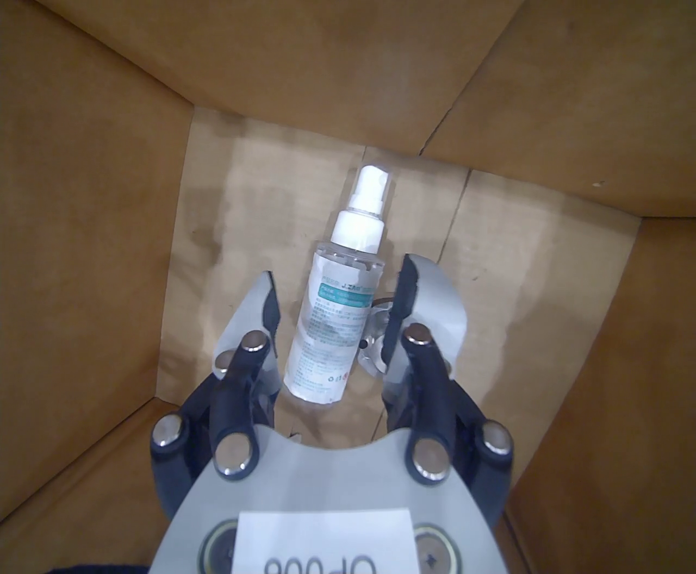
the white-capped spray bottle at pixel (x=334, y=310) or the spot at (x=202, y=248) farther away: the spot at (x=202, y=248)
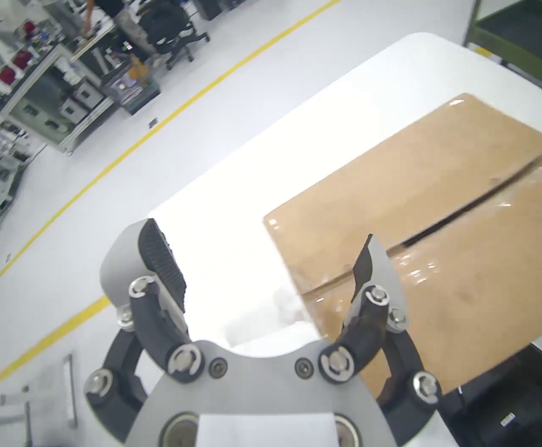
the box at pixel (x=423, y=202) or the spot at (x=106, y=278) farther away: the box at pixel (x=423, y=202)
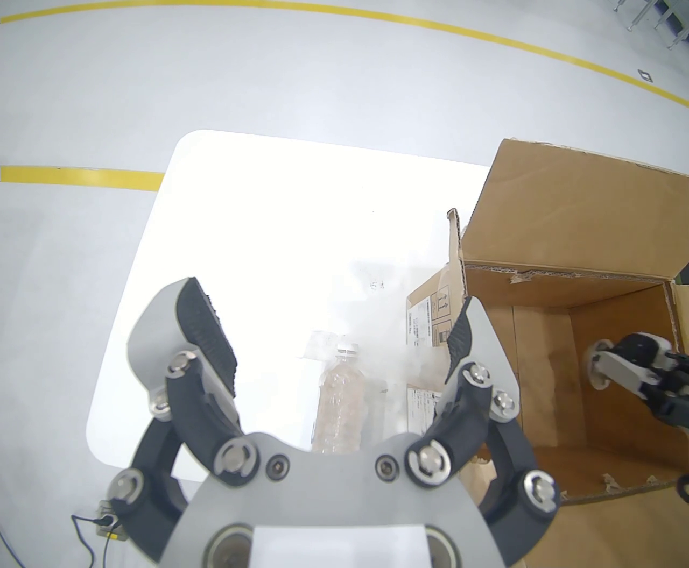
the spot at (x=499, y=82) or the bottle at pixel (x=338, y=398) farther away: the spot at (x=499, y=82)
